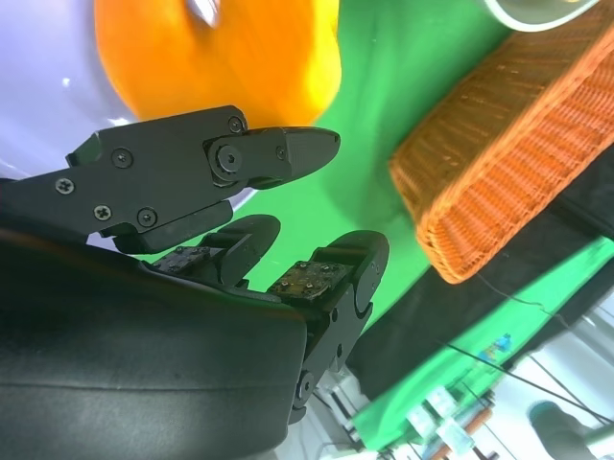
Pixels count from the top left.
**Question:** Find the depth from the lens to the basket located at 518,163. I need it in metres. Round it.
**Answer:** Its depth is about 0.42 m.

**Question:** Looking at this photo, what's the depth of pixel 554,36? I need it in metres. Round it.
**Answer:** Roughly 0.30 m from the viewpoint.

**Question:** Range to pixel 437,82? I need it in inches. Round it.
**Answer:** It's 13 in away.

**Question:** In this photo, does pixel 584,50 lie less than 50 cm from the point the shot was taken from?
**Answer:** yes

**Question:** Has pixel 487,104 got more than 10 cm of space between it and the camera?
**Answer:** yes

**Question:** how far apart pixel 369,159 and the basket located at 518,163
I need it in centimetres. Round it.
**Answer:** Roughly 20 cm in a straight line.

